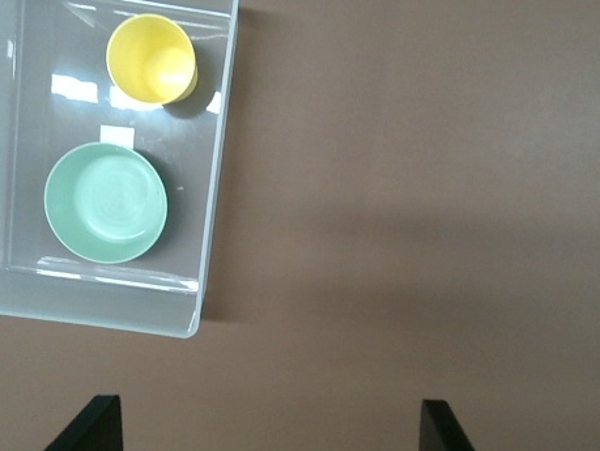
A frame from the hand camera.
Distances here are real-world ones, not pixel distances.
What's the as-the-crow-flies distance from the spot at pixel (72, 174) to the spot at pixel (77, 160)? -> Looks like 1.7 cm.
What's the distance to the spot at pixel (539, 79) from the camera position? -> 54.0 cm.
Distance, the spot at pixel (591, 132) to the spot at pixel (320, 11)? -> Around 32.2 cm, point to point.
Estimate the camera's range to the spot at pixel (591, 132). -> 55.0 cm.
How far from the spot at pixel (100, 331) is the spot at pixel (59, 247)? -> Best guess: 10.2 cm.
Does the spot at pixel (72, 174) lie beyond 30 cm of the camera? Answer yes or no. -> yes
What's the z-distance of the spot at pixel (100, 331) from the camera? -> About 56.4 cm from the camera.
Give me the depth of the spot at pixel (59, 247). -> Close to 55.1 cm.
